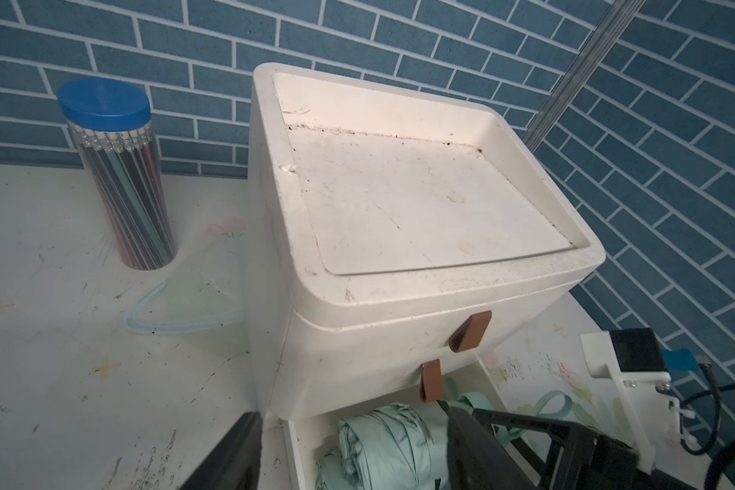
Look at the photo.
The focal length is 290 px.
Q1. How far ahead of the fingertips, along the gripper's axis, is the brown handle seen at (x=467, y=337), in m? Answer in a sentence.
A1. Ignoring sideways offset, the brown handle seen at (x=467, y=337) is ahead of the fingertips along the gripper's pointing direction by 0.102 m.

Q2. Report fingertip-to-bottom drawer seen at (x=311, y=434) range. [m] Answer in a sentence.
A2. Measured from the fingertips, the bottom drawer is 0.265 m away.

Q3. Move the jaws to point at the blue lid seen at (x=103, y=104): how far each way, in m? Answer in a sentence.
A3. Centering the claw on the blue lid seen at (x=103, y=104) means moving it 0.225 m left and 0.078 m up.

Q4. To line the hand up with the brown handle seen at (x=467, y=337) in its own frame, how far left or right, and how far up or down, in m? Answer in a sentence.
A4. Aligning the claw with the brown handle seen at (x=467, y=337) in the gripper's own frame takes 0.085 m right and 0.064 m down.

